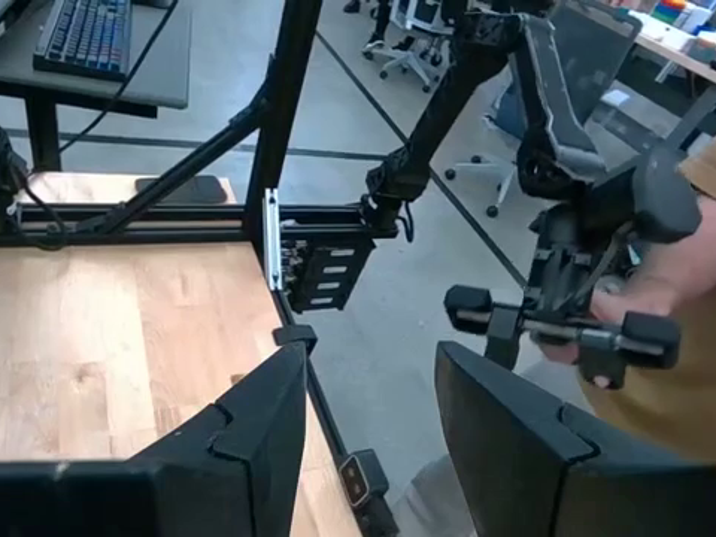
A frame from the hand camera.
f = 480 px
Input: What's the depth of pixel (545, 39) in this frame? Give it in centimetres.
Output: Depth: 57.2cm.
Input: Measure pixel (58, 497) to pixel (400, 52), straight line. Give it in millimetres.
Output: Somewhere around 4443mm.
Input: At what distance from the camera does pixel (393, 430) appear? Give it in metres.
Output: It's roughly 1.633m from the lens.
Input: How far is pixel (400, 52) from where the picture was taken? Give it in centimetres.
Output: Its depth is about 407.2cm.
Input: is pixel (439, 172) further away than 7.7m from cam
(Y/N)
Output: N.
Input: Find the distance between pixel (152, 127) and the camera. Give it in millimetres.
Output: About 2392mm.
